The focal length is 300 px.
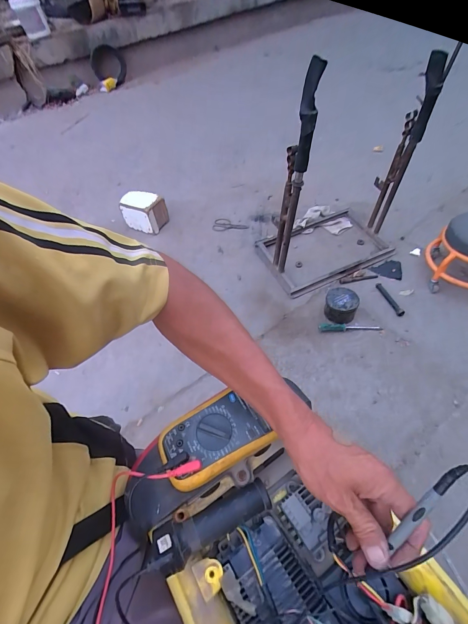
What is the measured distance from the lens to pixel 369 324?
1.157 meters

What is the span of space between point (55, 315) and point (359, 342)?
42.23 inches

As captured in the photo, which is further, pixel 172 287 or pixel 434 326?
pixel 434 326

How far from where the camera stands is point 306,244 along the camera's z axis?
4.723 feet

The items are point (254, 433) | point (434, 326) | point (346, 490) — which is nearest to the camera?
point (346, 490)

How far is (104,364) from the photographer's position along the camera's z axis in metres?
1.115

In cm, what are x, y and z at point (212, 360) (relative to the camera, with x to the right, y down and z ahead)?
(-2.5, 5.7, 34.3)

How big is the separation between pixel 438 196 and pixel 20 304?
192.8cm

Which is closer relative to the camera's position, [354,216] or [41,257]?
[41,257]

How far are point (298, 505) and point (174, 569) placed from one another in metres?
0.162

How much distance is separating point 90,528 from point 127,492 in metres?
0.053

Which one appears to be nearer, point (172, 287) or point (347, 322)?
point (172, 287)

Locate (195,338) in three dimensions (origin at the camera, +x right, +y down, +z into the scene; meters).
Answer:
(-0.044, 0.031, 0.339)

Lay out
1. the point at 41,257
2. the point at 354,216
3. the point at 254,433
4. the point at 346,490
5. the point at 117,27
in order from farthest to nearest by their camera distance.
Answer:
1. the point at 117,27
2. the point at 354,216
3. the point at 254,433
4. the point at 346,490
5. the point at 41,257

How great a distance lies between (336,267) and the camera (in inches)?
50.99

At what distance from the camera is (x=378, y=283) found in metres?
1.255

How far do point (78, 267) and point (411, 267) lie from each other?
1.397 meters

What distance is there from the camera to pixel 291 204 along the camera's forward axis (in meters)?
1.061

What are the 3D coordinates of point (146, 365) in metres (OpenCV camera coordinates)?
(-0.329, 0.201, 1.104)

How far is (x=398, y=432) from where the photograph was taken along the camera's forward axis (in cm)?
92.8

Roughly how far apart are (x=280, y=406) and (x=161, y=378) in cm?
86.1

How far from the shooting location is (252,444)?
1.183 feet

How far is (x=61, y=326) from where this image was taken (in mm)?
265
